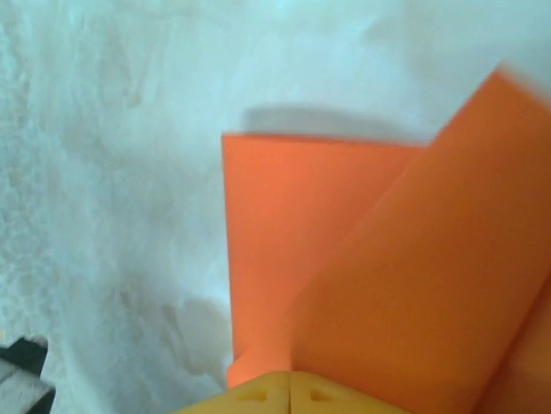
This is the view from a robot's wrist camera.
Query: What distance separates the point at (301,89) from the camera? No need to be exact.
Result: Approx. 9 centimetres.
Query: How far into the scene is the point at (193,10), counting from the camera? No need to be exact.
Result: Approx. 11 centimetres.
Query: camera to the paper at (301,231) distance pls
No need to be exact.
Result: Approx. 9 centimetres.
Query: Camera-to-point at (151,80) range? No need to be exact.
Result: Approx. 13 centimetres.
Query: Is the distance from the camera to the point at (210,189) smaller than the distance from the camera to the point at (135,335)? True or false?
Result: True.
